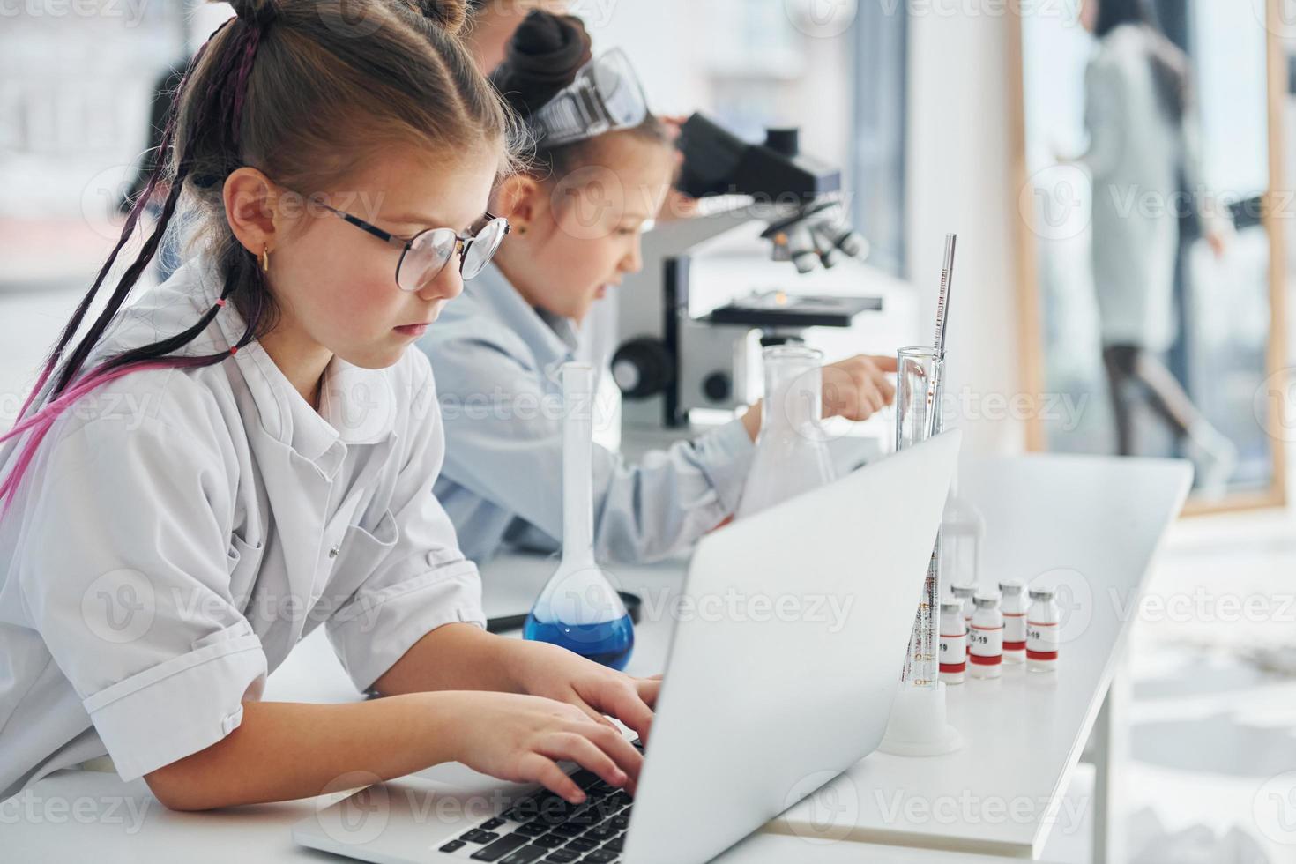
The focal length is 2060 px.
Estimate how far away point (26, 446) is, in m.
1.14
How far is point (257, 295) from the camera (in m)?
1.20
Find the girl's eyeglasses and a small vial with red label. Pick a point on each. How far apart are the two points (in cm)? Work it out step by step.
Girl's eyeglasses: pixel (437, 249), depth: about 117.5 cm
Small vial with red label: pixel (985, 637), depth: about 128.8 cm
Gap in the image plane: about 40.6 cm
Depth gap = 128.8 - 117.5 = 11.3 cm
Total distance = sqrt(gap in the image plane^2 + depth gap^2) = sqrt(40.6^2 + 11.3^2) = 42.1 cm
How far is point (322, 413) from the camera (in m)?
1.25
